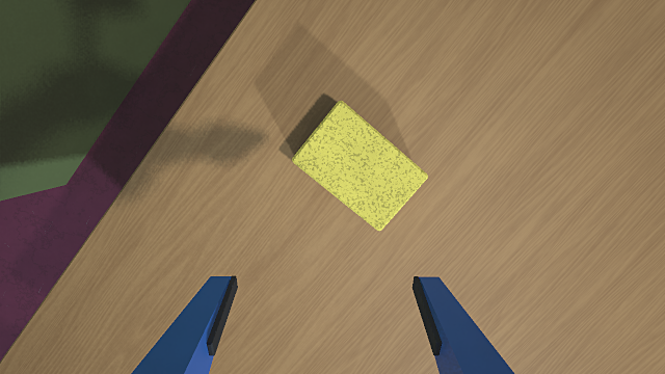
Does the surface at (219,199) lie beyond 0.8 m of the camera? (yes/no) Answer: no
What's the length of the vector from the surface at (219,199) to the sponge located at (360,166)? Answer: 0.151 m
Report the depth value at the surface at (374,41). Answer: 0.319 m
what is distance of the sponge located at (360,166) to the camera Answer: 0.303 m
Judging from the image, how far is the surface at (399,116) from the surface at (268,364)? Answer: 0.313 m
